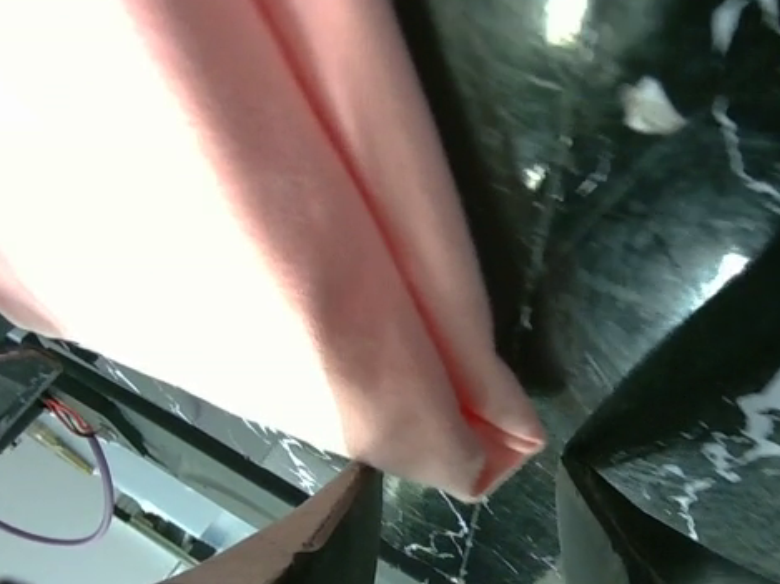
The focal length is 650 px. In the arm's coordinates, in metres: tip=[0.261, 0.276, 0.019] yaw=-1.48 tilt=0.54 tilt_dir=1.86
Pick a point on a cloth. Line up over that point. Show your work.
Cloth: at (205, 145)
Spot straight below the gripper: (492, 427)
Gap right in the image ≈ -0.024 m
Gap up in the image ≈ 0.088 m
Image right, in the arm's axes = (cos(yaw), sin(yaw)) = (cos(-1.48), sin(-1.48)) = (0.091, -0.996)
Image up, in the arm's axes = (-sin(yaw), cos(yaw)) = (0.996, 0.091)
Move = gap right · image right + gap up · image up = -0.024 · (0.091, -0.996) + 0.088 · (0.996, 0.091) = (0.085, 0.032) m
New position = tip + move = (0.261, 0.276) + (0.085, 0.032) = (0.346, 0.308) m
Distance to move = √(0.085² + 0.032²) = 0.091 m
Lined up already (within 0.02 m)? 0.091 ≥ 0.02, so no
